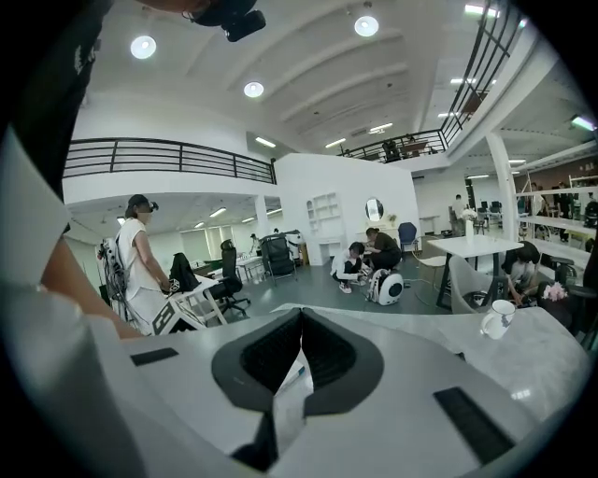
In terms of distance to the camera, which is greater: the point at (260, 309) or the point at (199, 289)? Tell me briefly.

Looks like the point at (260, 309).

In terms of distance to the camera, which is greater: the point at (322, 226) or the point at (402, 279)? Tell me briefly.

Looks like the point at (322, 226).

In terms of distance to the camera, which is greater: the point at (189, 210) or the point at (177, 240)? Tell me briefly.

Looks like the point at (177, 240).

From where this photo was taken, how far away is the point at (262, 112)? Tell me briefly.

It's about 439 centimetres away.

